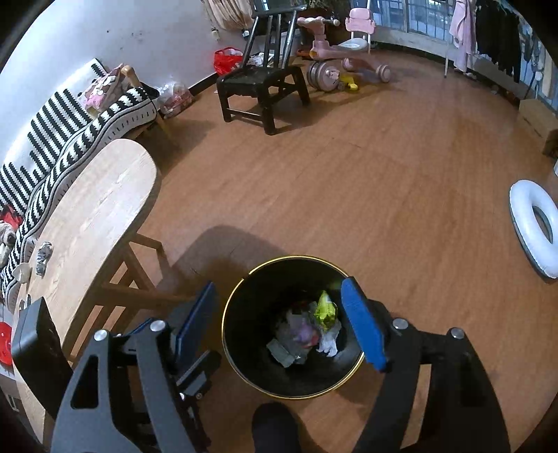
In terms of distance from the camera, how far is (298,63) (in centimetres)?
164.5

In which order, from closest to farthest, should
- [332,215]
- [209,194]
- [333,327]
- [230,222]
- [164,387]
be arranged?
[164,387] → [333,327] → [332,215] → [230,222] → [209,194]

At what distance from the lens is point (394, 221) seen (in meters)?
0.636

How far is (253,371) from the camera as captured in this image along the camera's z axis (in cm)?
31.9

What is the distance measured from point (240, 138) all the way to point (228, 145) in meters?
0.076

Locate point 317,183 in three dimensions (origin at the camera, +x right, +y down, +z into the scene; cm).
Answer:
(14.1, -16.4, 77.9)

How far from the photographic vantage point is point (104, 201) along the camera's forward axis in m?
0.292

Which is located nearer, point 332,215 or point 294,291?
point 294,291

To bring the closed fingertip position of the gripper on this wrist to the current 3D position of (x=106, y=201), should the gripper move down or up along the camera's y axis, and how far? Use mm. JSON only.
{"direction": "up", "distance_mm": 84}

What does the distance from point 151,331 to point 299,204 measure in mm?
702

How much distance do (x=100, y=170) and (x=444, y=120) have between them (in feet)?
5.211

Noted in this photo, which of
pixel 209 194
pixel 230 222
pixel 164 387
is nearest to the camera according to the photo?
pixel 164 387

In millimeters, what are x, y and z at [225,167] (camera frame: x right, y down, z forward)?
(-254, -283, 946)

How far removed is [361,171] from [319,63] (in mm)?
836

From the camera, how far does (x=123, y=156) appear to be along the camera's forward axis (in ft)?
1.199

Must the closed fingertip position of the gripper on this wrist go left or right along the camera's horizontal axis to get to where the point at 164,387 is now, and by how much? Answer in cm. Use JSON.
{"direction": "left", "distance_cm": 3.7}

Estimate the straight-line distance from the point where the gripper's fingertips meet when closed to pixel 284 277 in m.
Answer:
0.306

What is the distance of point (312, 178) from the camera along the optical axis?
79.7 centimetres

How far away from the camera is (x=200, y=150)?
108.1 centimetres

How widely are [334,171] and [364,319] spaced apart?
77.4 cm

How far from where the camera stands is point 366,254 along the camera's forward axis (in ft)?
1.984

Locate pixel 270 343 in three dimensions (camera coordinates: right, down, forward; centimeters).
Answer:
(-2.4, 27.9, 46.3)

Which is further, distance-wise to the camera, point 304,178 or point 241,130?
point 241,130

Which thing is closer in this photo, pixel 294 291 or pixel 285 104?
pixel 294 291

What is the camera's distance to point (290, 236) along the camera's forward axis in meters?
0.691

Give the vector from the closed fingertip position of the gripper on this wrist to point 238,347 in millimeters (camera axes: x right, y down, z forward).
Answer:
(-79, 184, 216)

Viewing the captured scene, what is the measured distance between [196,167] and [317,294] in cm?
85.5
